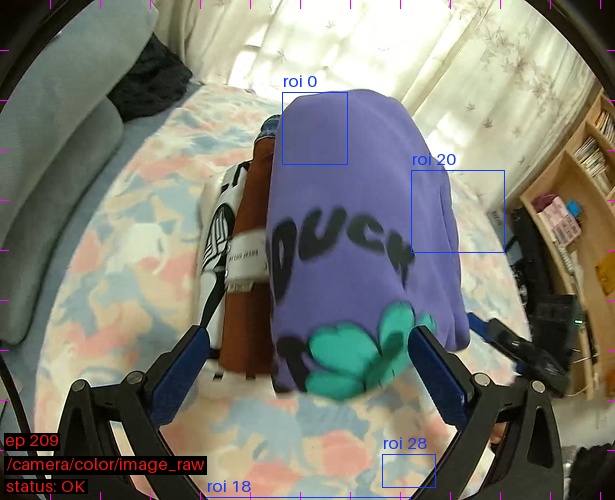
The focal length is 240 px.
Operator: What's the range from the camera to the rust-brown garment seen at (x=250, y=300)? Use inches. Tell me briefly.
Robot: The depth is 7.6 inches.
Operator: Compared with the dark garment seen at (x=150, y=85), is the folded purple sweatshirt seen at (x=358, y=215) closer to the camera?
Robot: Yes.
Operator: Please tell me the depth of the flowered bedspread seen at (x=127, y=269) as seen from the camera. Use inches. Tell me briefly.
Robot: I'd estimate 12.1 inches.
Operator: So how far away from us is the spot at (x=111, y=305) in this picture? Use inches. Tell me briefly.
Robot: Depth: 10.7 inches.
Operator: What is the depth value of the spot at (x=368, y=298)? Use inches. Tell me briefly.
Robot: It's roughly 4.5 inches from the lens.
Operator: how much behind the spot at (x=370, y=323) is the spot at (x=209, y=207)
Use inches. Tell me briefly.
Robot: The spot at (x=209, y=207) is 9.2 inches farther back.
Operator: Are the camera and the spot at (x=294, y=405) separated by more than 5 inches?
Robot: Yes.
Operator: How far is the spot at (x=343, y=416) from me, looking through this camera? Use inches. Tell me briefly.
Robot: Approximately 12.6 inches.
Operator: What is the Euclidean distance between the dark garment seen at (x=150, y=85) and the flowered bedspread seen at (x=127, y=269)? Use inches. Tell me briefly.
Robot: It's about 25.6 inches.
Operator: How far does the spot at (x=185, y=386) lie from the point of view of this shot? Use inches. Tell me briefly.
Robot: Maybe 3.1 inches.
